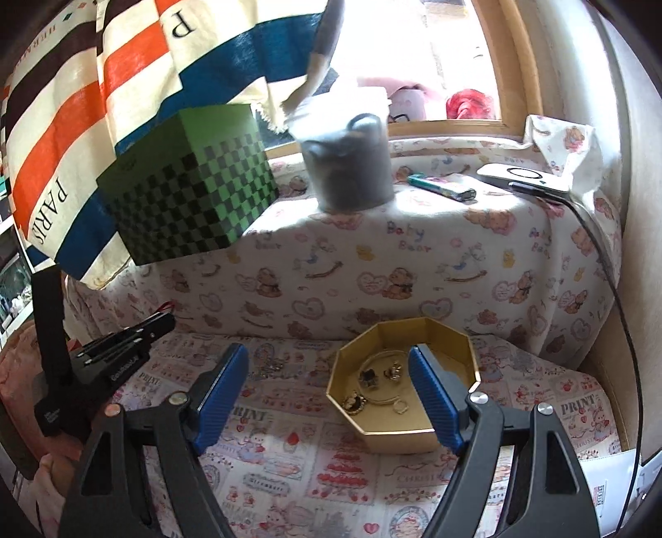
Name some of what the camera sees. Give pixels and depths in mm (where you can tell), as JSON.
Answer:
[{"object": "black cable", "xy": [608, 265]}, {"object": "lighter", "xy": [441, 186], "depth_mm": 202}, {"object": "green checkered box", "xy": [186, 203], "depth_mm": 193}, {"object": "grey container", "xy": [348, 166], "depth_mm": 193}]

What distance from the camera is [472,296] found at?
21.8 cm

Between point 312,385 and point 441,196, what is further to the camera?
point 312,385

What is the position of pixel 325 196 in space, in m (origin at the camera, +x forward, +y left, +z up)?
(0.218, 0.003, 0.073)

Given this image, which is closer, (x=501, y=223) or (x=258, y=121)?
(x=501, y=223)

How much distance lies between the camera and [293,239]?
0.737 ft

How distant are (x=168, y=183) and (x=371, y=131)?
0.182m

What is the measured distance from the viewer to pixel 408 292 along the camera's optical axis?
0.769 ft

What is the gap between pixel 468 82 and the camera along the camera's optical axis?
292mm

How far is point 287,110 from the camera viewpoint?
0.538 feet

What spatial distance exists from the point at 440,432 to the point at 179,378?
0.319 metres

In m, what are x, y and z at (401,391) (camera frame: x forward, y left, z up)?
(0.208, -0.066, -0.102)

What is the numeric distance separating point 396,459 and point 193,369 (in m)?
0.265

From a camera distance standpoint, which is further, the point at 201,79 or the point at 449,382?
the point at 201,79

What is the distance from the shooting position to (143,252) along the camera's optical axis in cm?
24.4

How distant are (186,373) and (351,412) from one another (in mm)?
222

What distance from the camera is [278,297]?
26.8cm

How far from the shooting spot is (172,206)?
0.649ft
